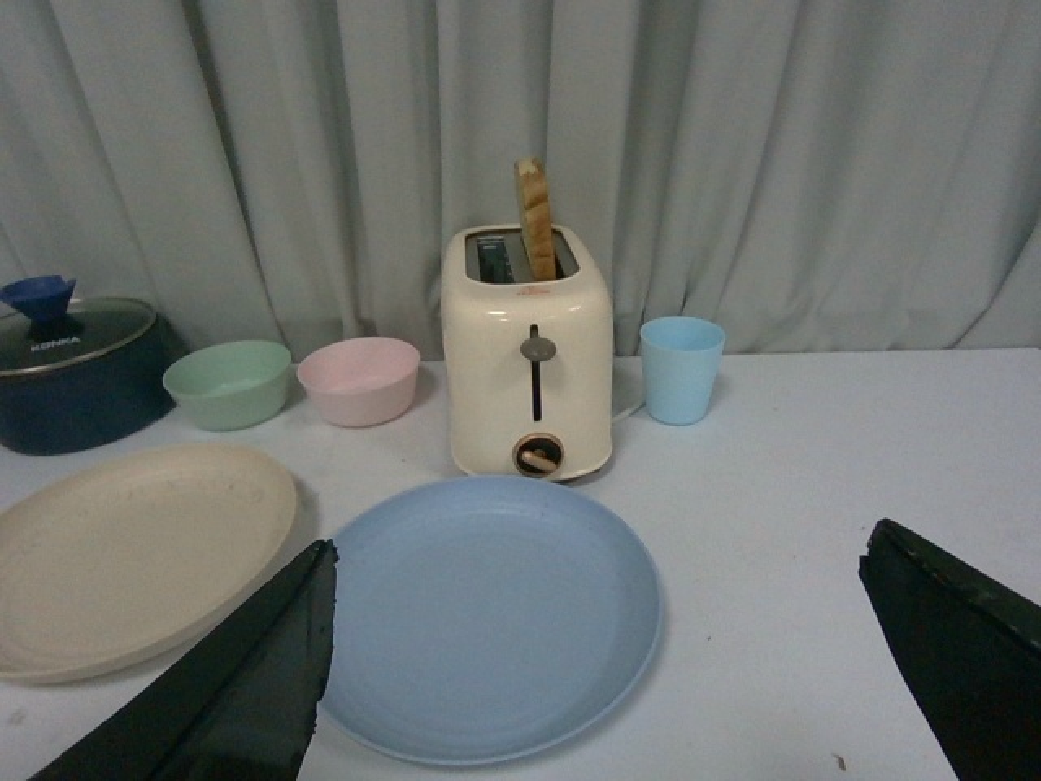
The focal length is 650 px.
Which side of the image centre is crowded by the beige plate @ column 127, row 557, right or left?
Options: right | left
left
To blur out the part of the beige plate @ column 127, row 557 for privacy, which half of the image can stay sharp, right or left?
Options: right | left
right
